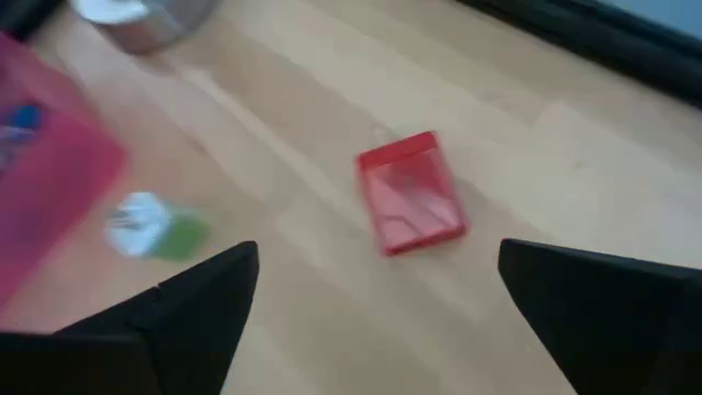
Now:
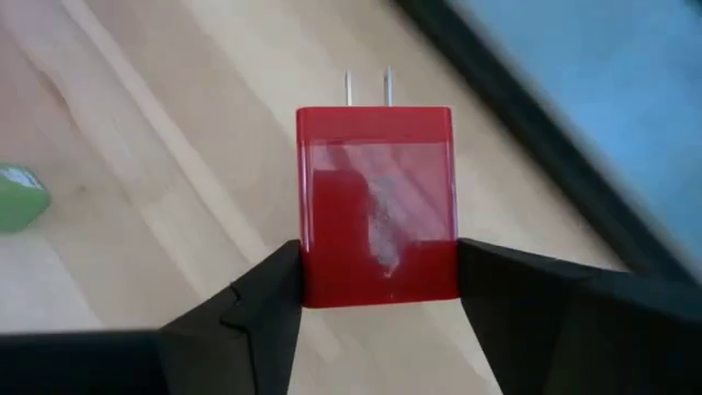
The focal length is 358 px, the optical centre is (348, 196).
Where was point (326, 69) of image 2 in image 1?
[404, 62]
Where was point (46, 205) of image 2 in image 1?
[201, 230]
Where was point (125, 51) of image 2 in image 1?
[240, 99]
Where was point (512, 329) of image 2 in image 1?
on the gripper
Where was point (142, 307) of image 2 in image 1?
[287, 302]
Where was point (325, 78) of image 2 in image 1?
[405, 69]
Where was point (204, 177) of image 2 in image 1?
[319, 178]
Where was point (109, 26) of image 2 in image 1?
[226, 86]
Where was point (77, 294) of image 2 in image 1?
hidden
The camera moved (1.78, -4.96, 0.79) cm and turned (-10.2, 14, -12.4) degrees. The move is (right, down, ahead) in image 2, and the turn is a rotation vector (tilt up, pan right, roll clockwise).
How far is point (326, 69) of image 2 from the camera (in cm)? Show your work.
Match in image 1: (404, 62)
Lens distortion: small
With the camera's turn undone = (404, 62) rotated by (10.2, -14, 12.4) degrees = (354, -6)
Parallax in y = -6 − 69 = -75 px
Pixels from centre = -6 − 196 = -202 px
Depth = (focal length × move down − pixels from centre × move ahead) ÷ parallax = (358 × (-4.96) − (-202) × 0.79) ÷ (-75) = (-1775.68 − (-159.58)) ÷ (-75) = -1616.1 ÷ (-75) = 21.5 cm
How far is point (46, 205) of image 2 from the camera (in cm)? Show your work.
Match in image 1: (201, 230)
Lens distortion: small
With the camera's turn undone = (201, 230) rotated by (10.2, -14, 12.4) degrees = (86, 119)
Parallax in y = 119 − 205 = -86 px
Pixels from centre = 119 − 196 = -77 px
Depth = (focal length × move down − pixels from centre × move ahead) ÷ parallax = (358 × (-4.96) − (-77) × 0.79) ÷ (-86) = (-1775.68 − (-60.83)) ÷ (-86) = -1714.85 ÷ (-86) = 19.9 cm
